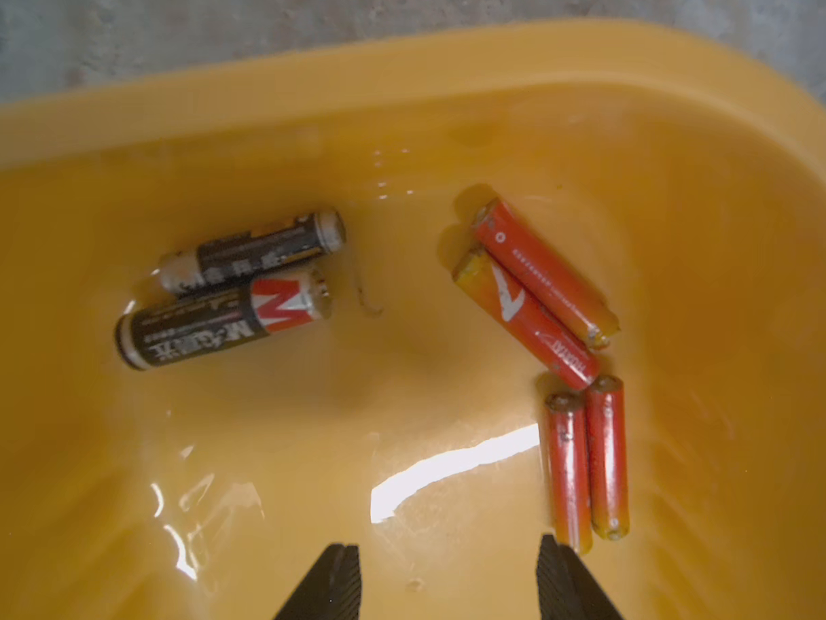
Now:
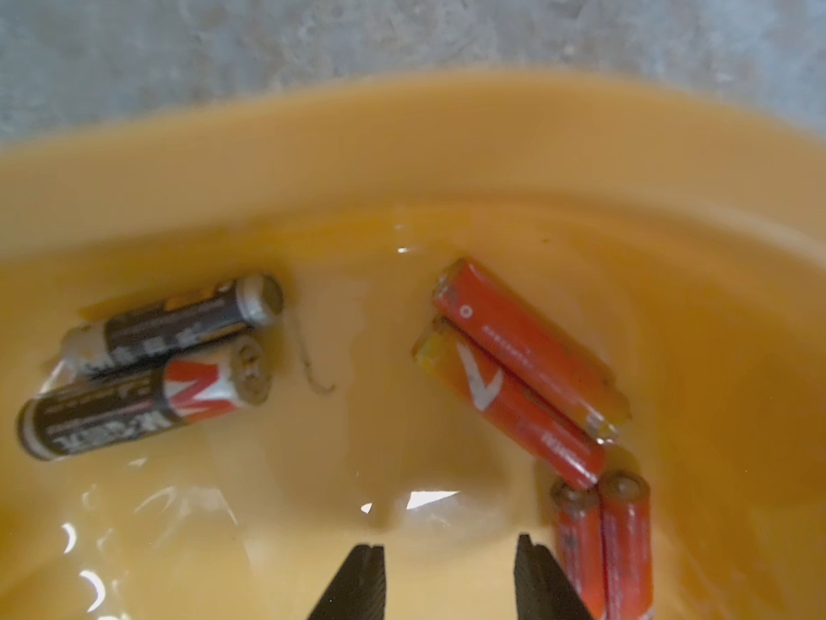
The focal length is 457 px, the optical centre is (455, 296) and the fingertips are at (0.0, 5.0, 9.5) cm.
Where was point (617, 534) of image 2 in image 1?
[598, 426]
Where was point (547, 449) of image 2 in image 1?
[555, 356]
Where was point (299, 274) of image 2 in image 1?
[356, 217]
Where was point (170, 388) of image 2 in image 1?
[256, 301]
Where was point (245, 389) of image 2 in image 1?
[319, 303]
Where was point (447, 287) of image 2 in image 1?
[486, 217]
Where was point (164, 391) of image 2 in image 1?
[251, 303]
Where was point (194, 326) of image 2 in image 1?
[277, 250]
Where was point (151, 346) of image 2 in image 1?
[239, 267]
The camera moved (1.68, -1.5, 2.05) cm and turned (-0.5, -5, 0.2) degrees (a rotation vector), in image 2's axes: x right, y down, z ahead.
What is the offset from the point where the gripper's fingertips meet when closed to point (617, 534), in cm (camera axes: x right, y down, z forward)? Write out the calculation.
Match in image 1: (598, 426)
Lens distortion: small
With the camera's turn undone = (598, 426) rotated by (0.5, 5, -0.2) degrees = (643, 425)
Disparity in y = 425 - 534 = -109 px
Pixels from centre = 425 - 296 = 129 px
Depth = (focal length * move down - pixels from centre * move ahead) / disparity = (457 * (-1.5) - 129 * 2.05) / (-109) = (-685.5 - 264.45) / (-109) = -949.95 / (-109) = 8.7 cm
Right of the camera: about 3.1 cm
Down from the camera: about 4.2 cm
From the fingertips = (right, down, depth) - fingertips = (3.1, 4.2, 8.7) - (0.0, 5.0, 9.5) = (3.1, -0.8, -0.8) cm
Is that point where the fingertips would close? maybe
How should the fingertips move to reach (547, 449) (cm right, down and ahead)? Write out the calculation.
Match in image 1: (555, 356)
Lens distortion: small
With the camera's turn undone = (555, 356) rotated by (0.5, 5, -0.2) degrees = (598, 353)
Disparity in y = 353 - 449 = -96 px
Pixels from centre = 353 - 296 = 57 px
Depth = (focal length * move down - pixels from centre * move ahead) / disparity = (457 * (-1.5) - 57 * 2.05) / (-96) = (-685.5 - 116.85) / (-96) = -802.35 / (-96) = 8.4 cm
Right of the camera: about 1.7 cm
Down from the camera: about 2.6 cm
From the fingertips = (right, down, depth) - fingertips = (1.7, 2.6, 8.4) - (0.0, 5.0, 9.5) = (1.7, -2.4, -1.1) cm
Is that point where the fingertips would close? no
